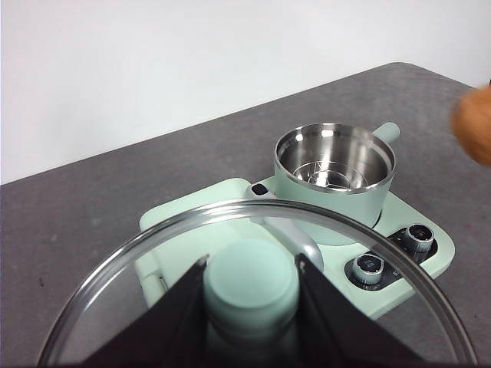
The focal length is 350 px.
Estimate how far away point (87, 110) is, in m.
0.667
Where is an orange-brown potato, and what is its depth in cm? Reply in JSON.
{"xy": [478, 129], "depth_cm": 28.9}
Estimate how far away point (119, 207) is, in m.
0.603
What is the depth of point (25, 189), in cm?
64.3
